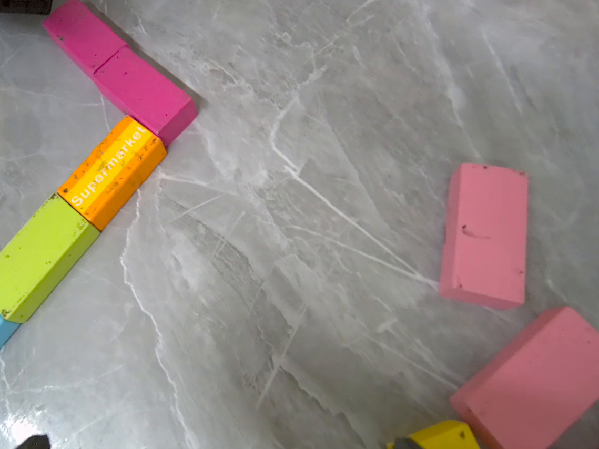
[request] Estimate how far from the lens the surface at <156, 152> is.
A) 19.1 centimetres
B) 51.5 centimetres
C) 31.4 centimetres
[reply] A)
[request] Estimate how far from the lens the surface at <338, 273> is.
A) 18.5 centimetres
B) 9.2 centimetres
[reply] A)
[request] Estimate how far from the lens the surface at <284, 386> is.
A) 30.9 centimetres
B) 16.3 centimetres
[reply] B)
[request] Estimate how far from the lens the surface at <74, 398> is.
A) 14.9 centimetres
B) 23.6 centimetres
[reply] A)
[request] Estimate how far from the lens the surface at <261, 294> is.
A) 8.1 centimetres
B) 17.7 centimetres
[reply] B)
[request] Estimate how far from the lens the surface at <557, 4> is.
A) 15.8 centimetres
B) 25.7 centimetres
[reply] B)
